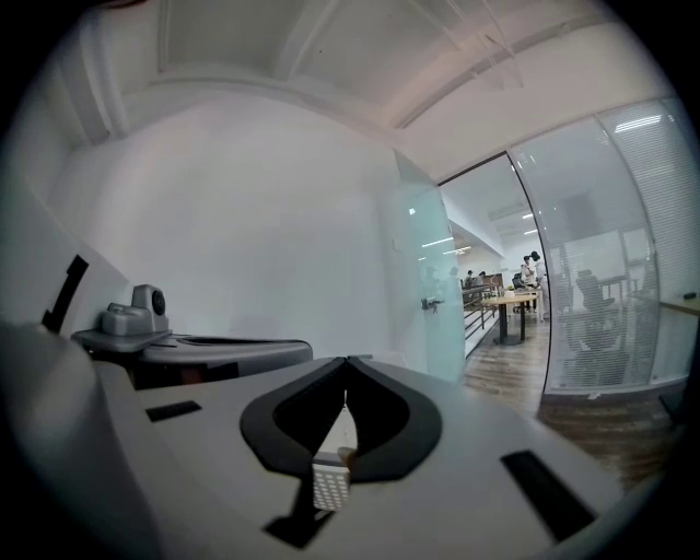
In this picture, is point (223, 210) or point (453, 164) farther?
point (453, 164)

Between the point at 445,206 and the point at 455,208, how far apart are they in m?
0.202

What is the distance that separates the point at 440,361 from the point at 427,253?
34.51 inches

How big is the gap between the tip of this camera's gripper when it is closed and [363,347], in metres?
0.864

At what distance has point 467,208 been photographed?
77.04 inches

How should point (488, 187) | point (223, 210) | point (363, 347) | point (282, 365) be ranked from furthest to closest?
point (488, 187)
point (363, 347)
point (223, 210)
point (282, 365)

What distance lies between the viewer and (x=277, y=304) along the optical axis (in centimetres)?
69.0

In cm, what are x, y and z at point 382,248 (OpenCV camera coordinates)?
(21.1, -19.8, 109.4)

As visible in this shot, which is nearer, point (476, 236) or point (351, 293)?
point (351, 293)

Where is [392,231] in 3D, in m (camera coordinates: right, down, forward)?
(0.304, -0.347, 1.178)

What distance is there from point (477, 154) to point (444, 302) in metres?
1.603

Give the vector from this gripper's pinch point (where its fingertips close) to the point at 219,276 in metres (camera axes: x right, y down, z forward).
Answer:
(-0.531, -0.061, 0.465)

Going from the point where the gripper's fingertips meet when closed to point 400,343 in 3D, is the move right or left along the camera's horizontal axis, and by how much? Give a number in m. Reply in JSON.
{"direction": "right", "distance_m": 0.347}

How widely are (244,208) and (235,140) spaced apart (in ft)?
1.490

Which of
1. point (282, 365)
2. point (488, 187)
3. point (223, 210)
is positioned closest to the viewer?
point (282, 365)

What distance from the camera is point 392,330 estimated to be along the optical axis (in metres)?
1.030

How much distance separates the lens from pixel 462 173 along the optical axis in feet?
4.708

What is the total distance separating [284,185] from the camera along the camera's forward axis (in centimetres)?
77.9

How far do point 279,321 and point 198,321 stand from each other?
33.6cm

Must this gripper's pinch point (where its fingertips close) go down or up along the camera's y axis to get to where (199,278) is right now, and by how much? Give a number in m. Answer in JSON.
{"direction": "up", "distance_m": 0.052}

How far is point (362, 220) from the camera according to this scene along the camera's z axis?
103.9cm

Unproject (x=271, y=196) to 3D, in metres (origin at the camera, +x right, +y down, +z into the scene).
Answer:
(-0.397, -0.411, 0.734)

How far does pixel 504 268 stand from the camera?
2.181 metres

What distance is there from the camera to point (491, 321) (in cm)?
315.8

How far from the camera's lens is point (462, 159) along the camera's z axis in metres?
1.388

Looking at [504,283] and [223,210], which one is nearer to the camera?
[223,210]

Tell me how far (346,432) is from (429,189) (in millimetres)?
1963
